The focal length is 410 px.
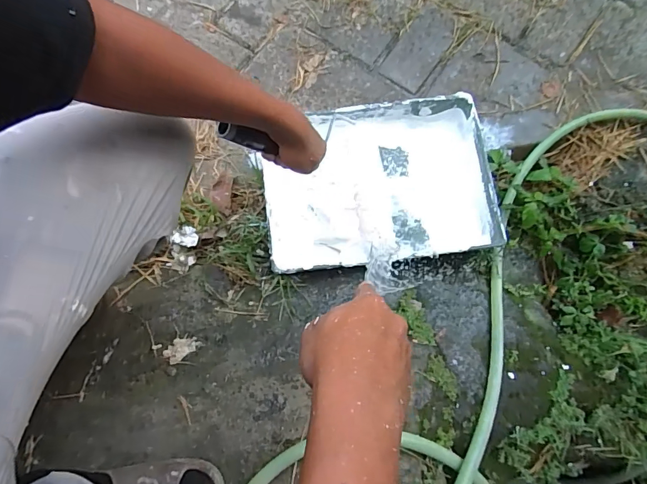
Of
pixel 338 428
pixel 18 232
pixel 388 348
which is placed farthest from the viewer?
pixel 18 232

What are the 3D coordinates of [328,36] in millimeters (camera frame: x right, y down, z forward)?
(10, -422, 850)

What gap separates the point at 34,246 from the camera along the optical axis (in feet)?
1.114

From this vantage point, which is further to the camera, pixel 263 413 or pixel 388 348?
pixel 263 413

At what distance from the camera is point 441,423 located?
1.859 feet

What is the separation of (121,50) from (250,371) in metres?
0.438

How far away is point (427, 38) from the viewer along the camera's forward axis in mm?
841

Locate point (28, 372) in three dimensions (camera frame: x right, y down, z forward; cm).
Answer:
(-22.5, 10.0, 31.6)

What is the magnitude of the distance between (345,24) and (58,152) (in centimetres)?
66.0

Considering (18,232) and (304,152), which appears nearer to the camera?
(18,232)

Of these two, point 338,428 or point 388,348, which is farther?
point 388,348

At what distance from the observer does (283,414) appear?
56.6cm

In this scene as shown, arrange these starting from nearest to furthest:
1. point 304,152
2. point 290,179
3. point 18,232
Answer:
1. point 18,232
2. point 304,152
3. point 290,179

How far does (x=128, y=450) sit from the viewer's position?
21.55 inches

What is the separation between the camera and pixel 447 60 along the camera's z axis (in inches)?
32.75

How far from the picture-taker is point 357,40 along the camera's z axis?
84.3 centimetres

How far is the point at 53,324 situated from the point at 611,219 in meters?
0.846

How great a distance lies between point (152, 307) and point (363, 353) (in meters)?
0.511

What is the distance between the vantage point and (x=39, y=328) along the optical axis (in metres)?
0.325

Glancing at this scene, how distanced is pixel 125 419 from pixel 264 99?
0.469 metres

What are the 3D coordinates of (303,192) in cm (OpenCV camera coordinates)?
(-3.4, -8.7, 72.5)

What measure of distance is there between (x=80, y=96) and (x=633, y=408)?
34.51 inches

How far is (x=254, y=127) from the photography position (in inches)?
18.40
